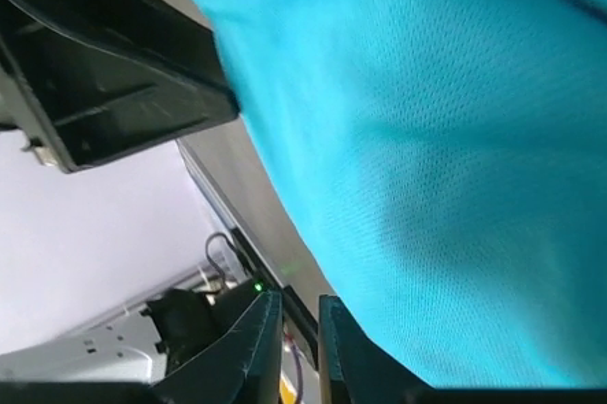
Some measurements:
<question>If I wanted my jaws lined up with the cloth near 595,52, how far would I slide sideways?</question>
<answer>Right 2.1 inches</answer>
